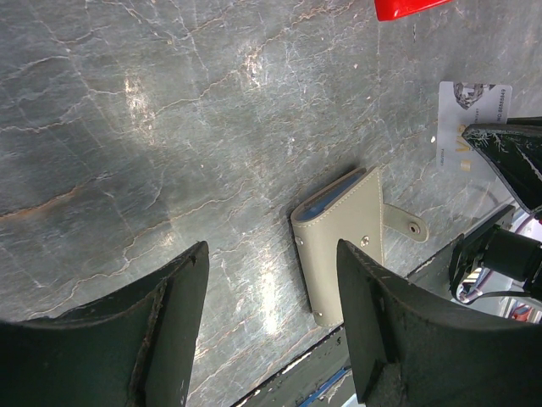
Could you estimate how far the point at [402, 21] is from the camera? I'd estimate 0.220 m.
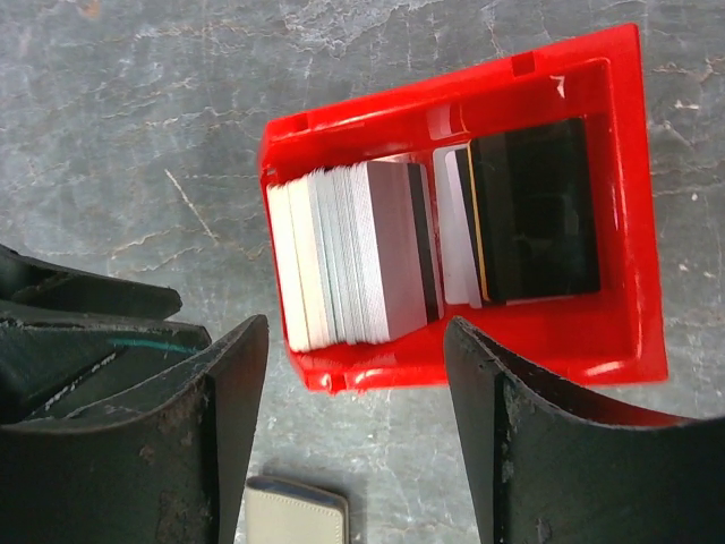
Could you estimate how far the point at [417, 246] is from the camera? I'd estimate 0.232 m.
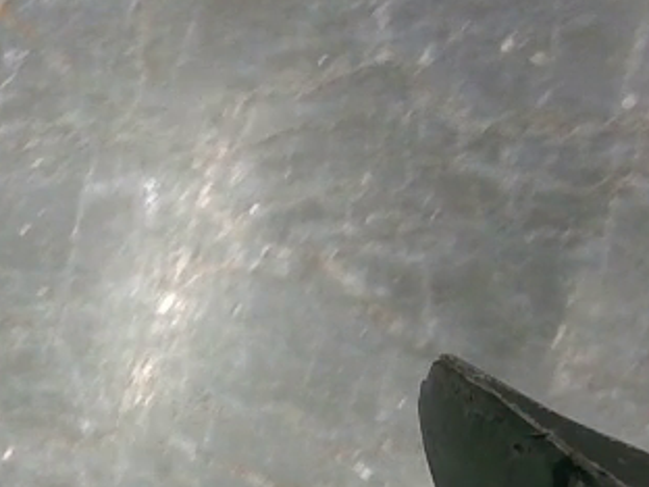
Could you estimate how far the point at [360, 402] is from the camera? I'd estimate 0.296 m.
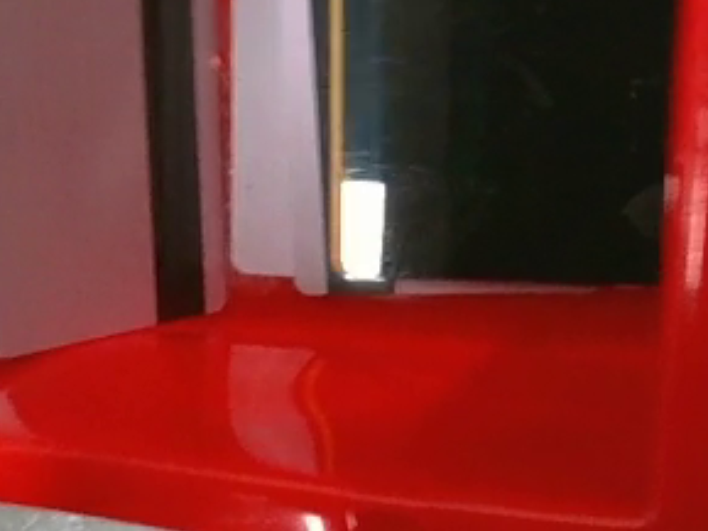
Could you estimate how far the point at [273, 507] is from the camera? I'd estimate 0.098 m.
